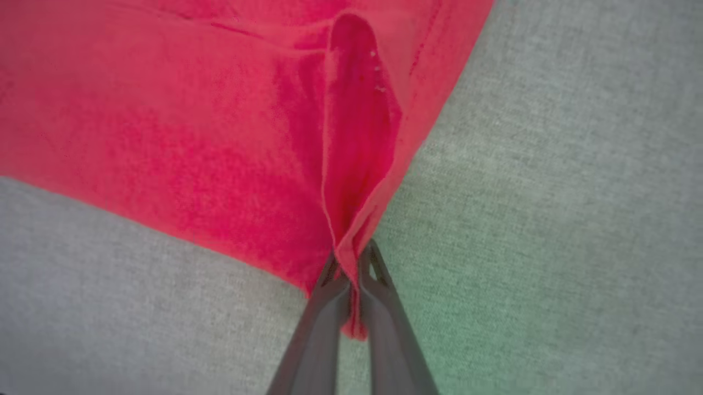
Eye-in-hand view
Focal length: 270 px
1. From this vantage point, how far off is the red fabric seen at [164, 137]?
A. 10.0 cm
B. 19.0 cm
A.
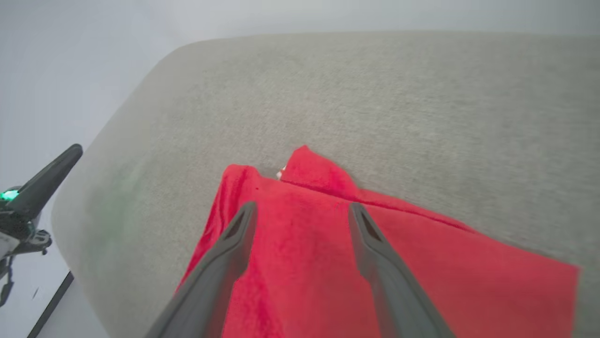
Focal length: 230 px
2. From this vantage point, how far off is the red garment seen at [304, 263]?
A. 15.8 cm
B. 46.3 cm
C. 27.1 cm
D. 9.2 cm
A.
